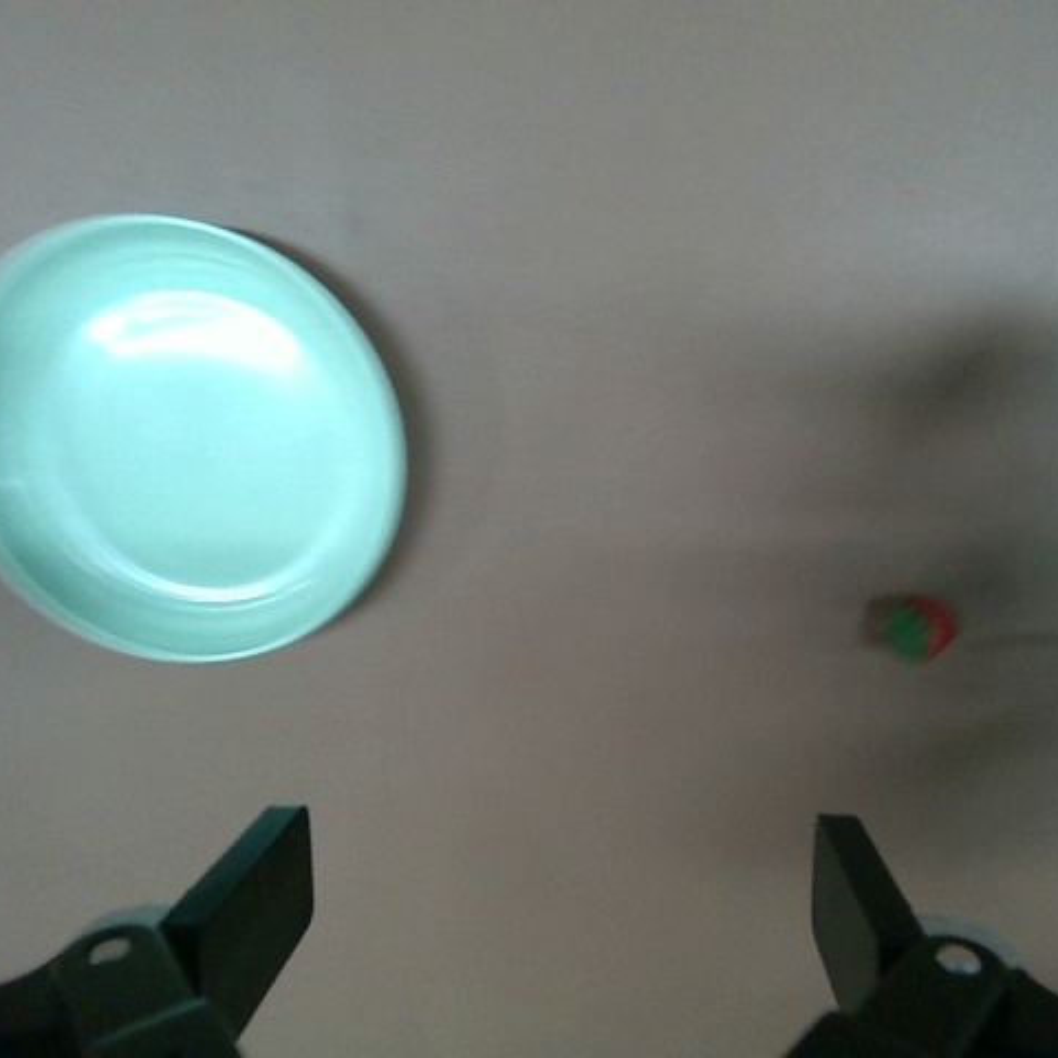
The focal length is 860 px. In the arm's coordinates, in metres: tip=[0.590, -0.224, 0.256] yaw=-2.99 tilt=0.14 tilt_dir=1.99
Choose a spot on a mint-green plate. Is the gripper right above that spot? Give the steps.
Mint-green plate: pixel (166, 430)
Where the gripper would land: (576, 549)
Offset right in the picture ≈ -0.188 m
Offset up in the picture ≈ 0.062 m
Picture right, in the arm's axes = (cos(yaw), sin(yaw)) = (cos(-2.99), sin(-2.99)) = (-0.989, -0.151)
Picture up, in the arm's axes = (-sin(yaw), cos(yaw)) = (0.151, -0.989)
Move = offset right · picture right + offset up · picture up = -0.188 · (-0.989, -0.151) + 0.062 · (0.151, -0.989) = (0.195, -0.033) m
New position = tip + move = (0.590, -0.224) + (0.195, -0.033) = (0.785, -0.257) m
Length of the move = √(0.195² + (-0.033)²) = 0.198 m
Lined up (within 0.02 m)? 0.198 ≥ 0.02, so no
